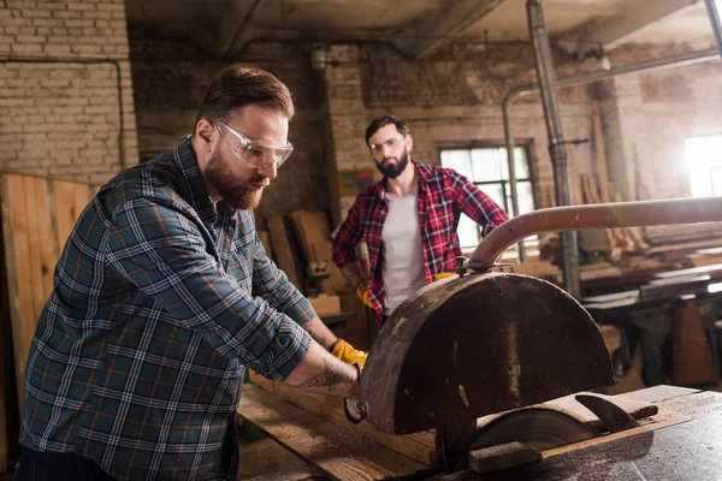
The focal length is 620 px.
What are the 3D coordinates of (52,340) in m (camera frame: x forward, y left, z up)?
(1.69, 0.85, -0.28)

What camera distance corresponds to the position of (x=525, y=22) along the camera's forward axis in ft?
29.8

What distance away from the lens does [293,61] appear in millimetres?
8578

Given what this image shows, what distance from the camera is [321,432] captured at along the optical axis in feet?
6.60

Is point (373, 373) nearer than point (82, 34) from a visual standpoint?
Yes

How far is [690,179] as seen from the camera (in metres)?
9.98

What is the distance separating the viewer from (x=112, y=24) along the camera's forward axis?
5902mm

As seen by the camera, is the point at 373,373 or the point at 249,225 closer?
the point at 373,373

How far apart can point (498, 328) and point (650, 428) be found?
69 cm

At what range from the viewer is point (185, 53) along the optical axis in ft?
26.6

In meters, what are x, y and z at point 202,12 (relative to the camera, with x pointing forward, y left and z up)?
(7.62, 1.96, 2.82)

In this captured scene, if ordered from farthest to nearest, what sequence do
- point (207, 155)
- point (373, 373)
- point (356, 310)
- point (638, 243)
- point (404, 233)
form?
point (638, 243) → point (356, 310) → point (404, 233) → point (207, 155) → point (373, 373)

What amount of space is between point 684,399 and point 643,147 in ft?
27.8

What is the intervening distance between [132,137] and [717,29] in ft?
16.5

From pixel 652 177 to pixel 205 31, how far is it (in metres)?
7.03

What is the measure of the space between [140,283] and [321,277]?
4522 mm

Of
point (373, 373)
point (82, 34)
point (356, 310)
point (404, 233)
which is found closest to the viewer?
point (373, 373)

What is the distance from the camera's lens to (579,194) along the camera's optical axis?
895 centimetres

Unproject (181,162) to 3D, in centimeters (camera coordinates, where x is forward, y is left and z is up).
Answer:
(182, 53, 23)

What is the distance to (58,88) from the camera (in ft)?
18.8

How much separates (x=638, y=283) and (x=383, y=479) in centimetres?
762

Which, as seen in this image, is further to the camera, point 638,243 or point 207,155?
point 638,243

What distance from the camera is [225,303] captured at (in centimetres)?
150
